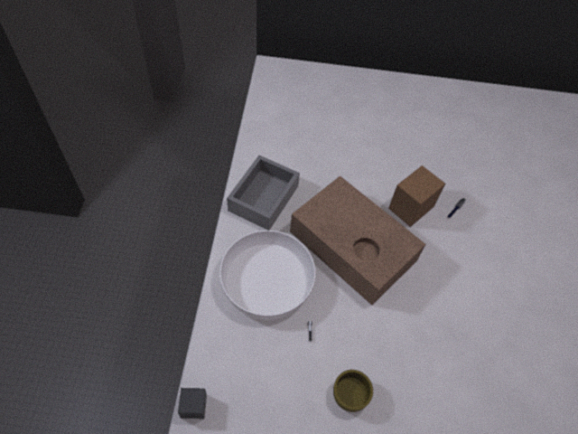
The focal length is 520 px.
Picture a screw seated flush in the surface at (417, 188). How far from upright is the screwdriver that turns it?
0°

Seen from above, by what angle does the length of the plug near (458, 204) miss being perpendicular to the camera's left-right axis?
37°

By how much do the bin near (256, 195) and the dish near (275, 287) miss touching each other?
0.021 m

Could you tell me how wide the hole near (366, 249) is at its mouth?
0.042 m

